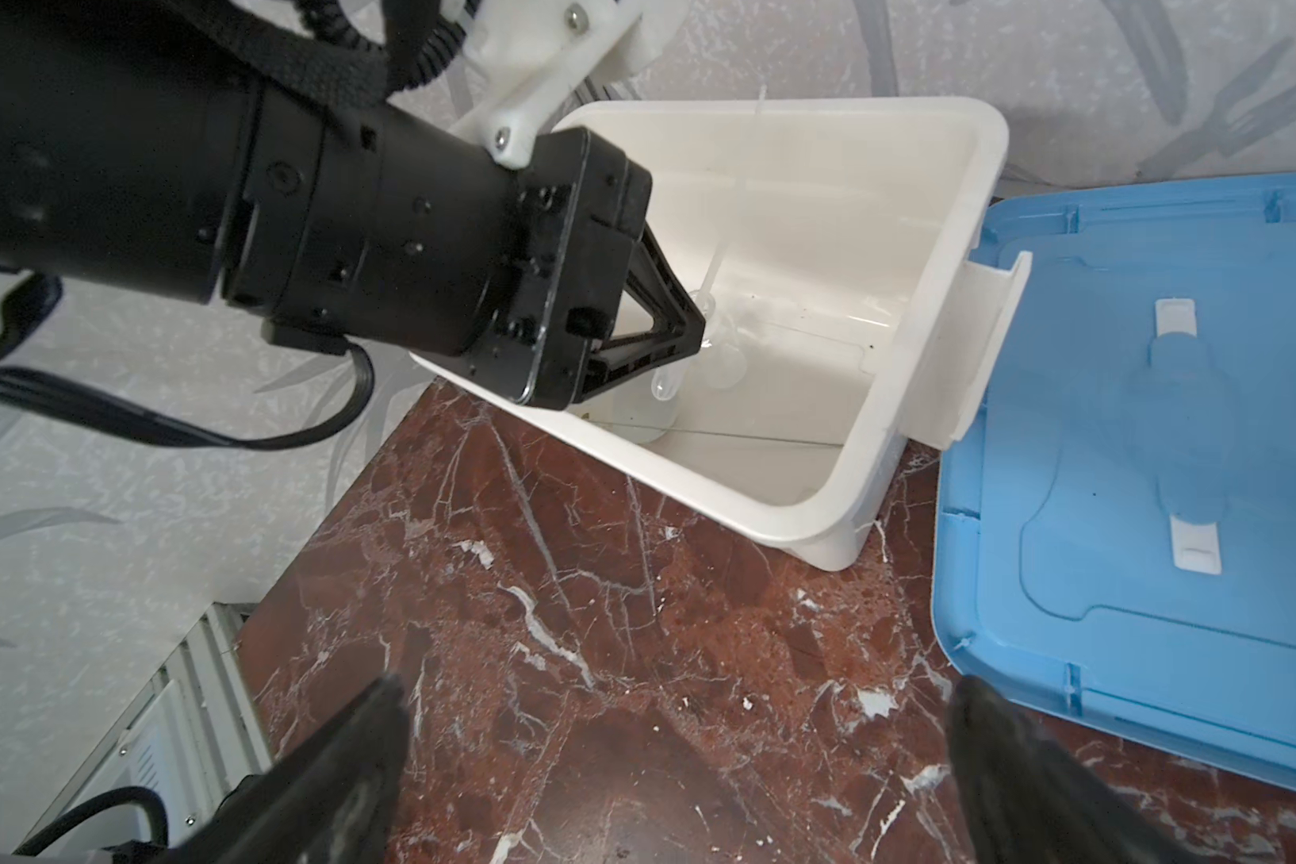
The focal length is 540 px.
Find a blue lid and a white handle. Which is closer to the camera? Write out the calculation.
Blue lid: pixel (1194, 571), depth ≈ 28.3 cm
White handle: pixel (983, 300), depth ≈ 25.4 cm
Depths: 25.4 < 28.3
Closer to the camera: white handle
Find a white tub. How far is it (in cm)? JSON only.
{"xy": [850, 290], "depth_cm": 41.8}
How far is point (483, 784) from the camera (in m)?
0.388
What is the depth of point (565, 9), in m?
0.154
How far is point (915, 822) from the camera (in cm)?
28.5
